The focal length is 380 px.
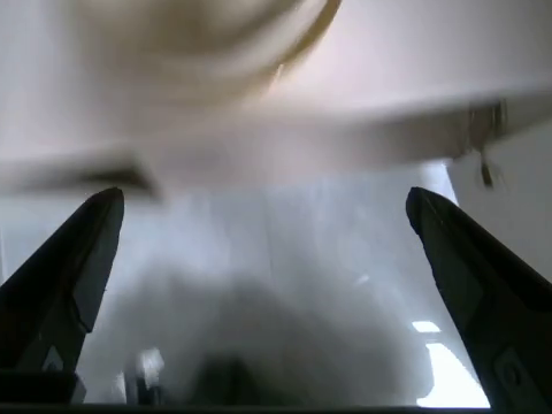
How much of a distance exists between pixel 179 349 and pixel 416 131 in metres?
0.532

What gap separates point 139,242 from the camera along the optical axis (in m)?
0.688

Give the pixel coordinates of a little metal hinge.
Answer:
[485,138]

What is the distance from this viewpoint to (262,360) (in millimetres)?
651

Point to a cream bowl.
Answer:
(207, 35)

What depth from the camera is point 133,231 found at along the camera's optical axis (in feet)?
2.264

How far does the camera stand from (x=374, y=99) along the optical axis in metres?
0.214

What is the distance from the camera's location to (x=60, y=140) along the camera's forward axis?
0.255m

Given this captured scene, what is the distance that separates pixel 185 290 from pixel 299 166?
337 mm

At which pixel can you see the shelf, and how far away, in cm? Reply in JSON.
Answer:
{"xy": [357, 108], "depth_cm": 21.7}

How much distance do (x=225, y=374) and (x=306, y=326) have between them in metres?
0.170

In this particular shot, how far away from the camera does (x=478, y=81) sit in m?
0.203

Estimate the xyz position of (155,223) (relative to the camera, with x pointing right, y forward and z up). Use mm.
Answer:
(-225, 684, -31)

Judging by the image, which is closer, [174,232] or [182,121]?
[182,121]

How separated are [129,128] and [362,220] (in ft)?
1.504

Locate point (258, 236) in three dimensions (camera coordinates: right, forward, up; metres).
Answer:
(-0.033, 0.657, -0.051)

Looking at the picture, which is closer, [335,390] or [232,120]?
[232,120]

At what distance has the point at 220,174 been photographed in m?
0.505

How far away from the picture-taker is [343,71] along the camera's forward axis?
217mm
